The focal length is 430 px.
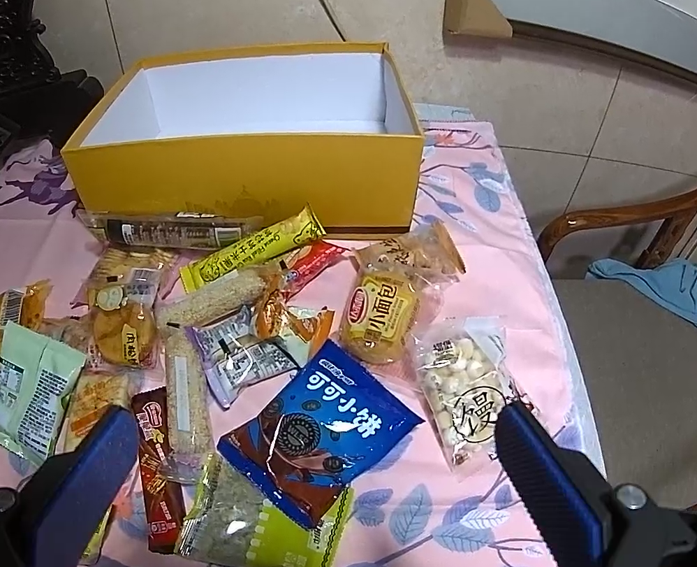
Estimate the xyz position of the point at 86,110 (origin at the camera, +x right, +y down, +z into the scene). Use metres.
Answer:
(-0.364, -0.246, 0.487)

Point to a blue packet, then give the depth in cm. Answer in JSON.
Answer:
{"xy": [323, 435], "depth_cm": 27.0}

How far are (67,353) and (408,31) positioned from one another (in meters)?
0.568

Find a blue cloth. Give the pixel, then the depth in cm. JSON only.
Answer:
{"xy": [665, 288], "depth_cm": 71.1}

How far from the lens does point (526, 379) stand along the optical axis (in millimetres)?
332

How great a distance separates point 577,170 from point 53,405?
2.842 feet

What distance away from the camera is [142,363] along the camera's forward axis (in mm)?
312

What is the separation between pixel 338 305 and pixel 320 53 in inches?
12.59

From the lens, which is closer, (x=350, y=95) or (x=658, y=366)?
(x=350, y=95)

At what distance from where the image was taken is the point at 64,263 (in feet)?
1.283

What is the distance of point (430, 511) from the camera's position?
10.45 inches

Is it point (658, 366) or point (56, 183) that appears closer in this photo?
point (56, 183)

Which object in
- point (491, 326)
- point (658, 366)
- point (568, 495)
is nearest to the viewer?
point (568, 495)

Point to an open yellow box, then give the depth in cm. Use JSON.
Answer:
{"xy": [246, 176], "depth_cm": 35.1}

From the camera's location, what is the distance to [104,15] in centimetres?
45.3

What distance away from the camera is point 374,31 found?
52.5 cm

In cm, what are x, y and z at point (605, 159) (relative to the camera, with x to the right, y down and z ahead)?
(49.9, -23.7, 69.7)

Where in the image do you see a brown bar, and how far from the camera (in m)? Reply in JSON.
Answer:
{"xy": [152, 465], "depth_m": 0.261}

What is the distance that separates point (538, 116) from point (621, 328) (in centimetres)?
40.1

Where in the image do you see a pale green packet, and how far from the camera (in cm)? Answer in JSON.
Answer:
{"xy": [29, 398], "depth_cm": 27.0}

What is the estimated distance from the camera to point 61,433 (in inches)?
10.79

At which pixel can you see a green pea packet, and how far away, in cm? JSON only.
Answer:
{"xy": [260, 526], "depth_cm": 23.9}

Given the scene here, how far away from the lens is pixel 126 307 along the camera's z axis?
0.319m
